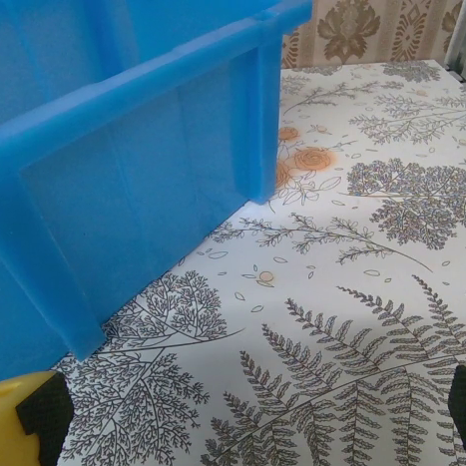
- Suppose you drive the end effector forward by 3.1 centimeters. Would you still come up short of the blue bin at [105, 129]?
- Yes.
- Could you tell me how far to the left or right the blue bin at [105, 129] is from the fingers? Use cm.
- 5.4 centimeters to the left.
